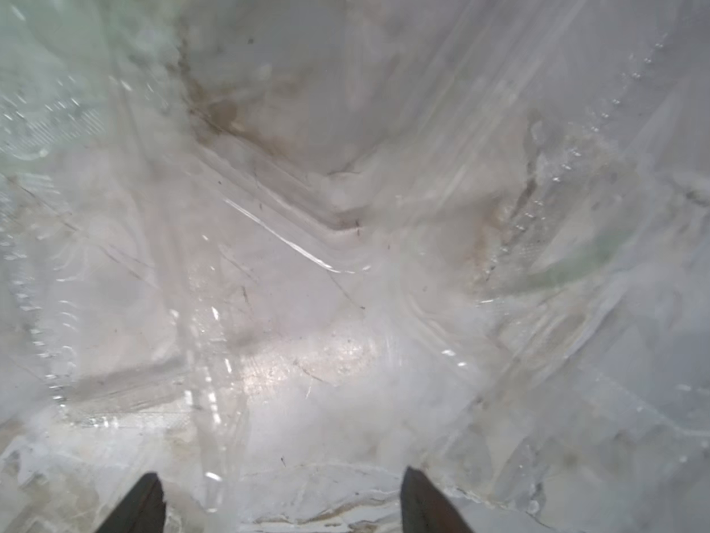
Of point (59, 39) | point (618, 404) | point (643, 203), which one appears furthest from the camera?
point (618, 404)

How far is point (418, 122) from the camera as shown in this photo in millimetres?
165

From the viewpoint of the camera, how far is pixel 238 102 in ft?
0.487

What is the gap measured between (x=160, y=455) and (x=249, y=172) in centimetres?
14.2

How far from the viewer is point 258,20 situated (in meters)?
0.143

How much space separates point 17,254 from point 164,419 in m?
0.099

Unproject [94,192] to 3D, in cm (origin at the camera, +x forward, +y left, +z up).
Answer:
(14.5, 11.0, 2.9)

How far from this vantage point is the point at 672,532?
257 mm

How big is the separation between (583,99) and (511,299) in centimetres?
8.2

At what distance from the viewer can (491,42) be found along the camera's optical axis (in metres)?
0.163

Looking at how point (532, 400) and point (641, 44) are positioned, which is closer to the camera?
point (641, 44)

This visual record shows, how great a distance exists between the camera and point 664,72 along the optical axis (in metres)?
0.180

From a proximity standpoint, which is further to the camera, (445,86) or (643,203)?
(643,203)

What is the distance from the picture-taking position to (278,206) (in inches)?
6.38

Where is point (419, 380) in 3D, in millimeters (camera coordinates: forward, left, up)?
(198, -30, -53)

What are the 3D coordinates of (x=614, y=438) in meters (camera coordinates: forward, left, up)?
(0.230, -0.132, -0.085)

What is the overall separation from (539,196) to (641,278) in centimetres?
6.5

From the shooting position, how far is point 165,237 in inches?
6.11

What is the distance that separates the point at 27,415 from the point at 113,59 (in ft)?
0.531

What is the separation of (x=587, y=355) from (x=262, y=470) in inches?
6.75

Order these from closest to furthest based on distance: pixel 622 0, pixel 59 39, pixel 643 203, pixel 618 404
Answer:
pixel 59 39 < pixel 622 0 < pixel 643 203 < pixel 618 404

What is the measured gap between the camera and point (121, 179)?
0.146 meters
